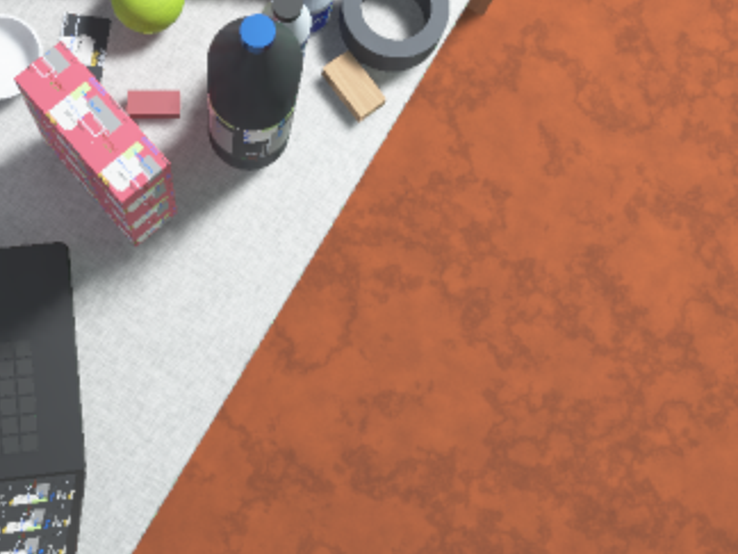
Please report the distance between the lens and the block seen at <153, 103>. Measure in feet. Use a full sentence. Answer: The block seen at <153, 103> has a depth from the camera of 4.4 feet.
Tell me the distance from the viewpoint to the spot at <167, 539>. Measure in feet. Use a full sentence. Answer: The spot at <167, 539> lies at roughly 7.2 feet from the camera.
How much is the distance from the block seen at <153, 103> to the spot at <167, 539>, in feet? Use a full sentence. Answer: The straight-line distance between the block seen at <153, 103> and the spot at <167, 539> is 3.5 feet.
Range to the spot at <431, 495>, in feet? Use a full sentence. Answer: The z-distance from the camera to the spot at <431, 495> is 7.4 feet.
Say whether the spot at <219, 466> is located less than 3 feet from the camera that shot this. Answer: no
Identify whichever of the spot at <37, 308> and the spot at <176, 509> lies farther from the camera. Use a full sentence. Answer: Of the spot at <37, 308> and the spot at <176, 509>, the one farther from the camera is the spot at <176, 509>.
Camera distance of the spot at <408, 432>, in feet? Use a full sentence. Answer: The depth of the spot at <408, 432> is 7.4 feet.
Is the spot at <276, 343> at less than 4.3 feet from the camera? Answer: no
